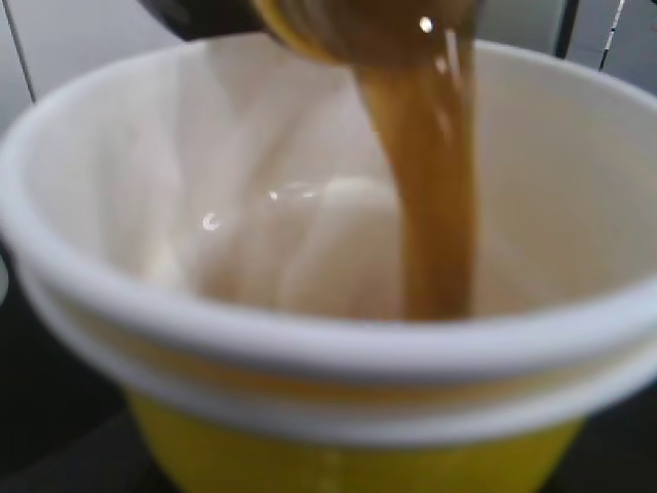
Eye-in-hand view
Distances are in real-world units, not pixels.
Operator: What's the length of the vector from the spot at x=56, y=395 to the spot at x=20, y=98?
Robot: 26.3 centimetres
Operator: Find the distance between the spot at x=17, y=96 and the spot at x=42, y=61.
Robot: 3.4 centimetres
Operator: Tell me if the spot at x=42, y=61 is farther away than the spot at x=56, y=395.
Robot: yes
